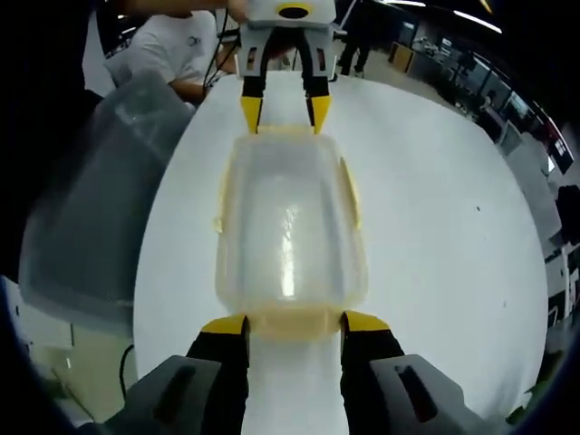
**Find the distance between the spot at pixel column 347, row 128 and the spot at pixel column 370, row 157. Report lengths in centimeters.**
That's roughly 8.0 centimeters.

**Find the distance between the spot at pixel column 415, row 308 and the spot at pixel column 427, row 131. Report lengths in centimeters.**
That's roughly 41.9 centimeters.

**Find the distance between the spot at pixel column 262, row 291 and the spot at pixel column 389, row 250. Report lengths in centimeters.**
That's roughly 15.6 centimeters.

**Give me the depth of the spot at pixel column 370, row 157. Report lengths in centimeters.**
It's roughly 28.3 centimeters from the lens.

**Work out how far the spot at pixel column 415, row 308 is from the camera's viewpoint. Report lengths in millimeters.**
Depth: 180 millimeters.

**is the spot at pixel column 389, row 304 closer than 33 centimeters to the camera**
Yes

